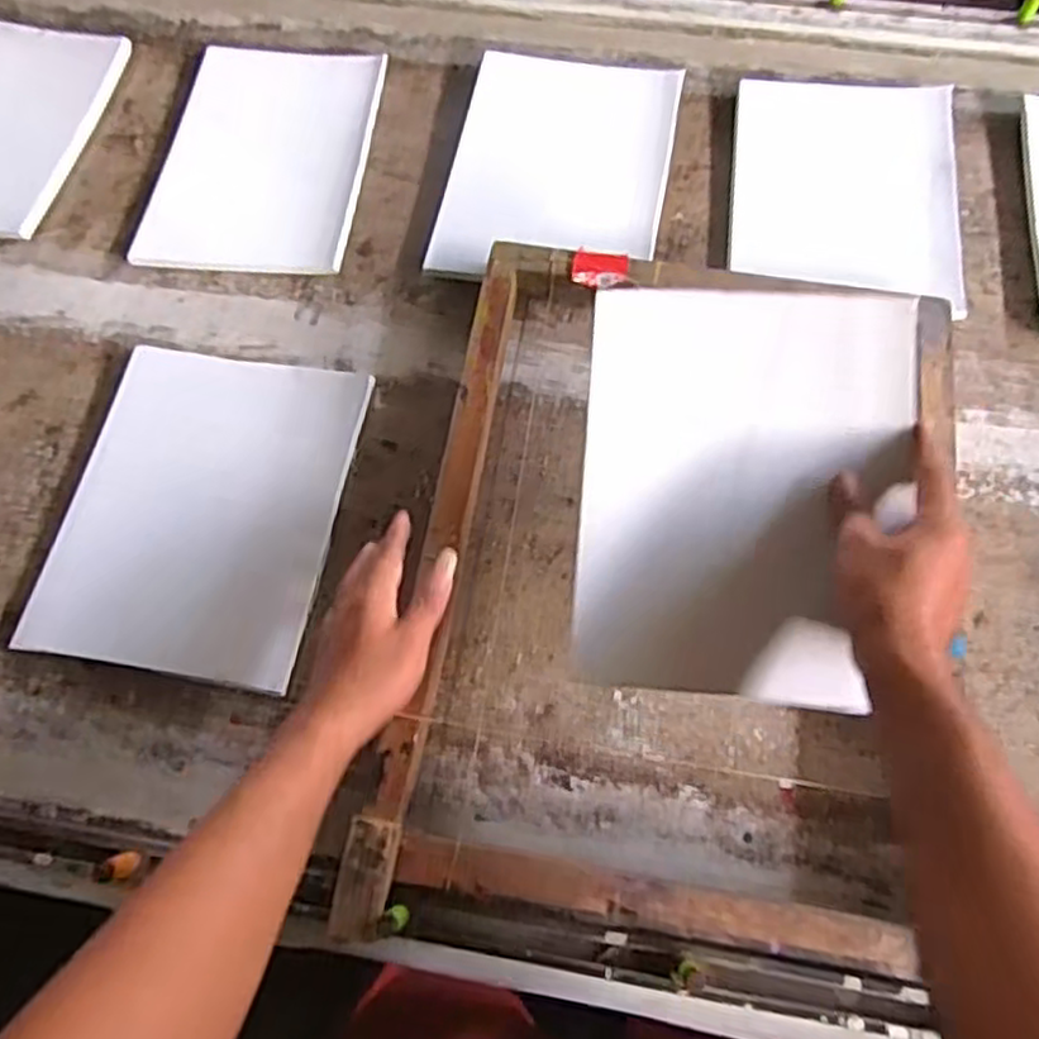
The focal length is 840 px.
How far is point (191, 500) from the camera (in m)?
0.71
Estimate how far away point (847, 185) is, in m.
0.80
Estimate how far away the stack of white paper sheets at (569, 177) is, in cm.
84.7
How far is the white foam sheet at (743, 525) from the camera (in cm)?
56.0
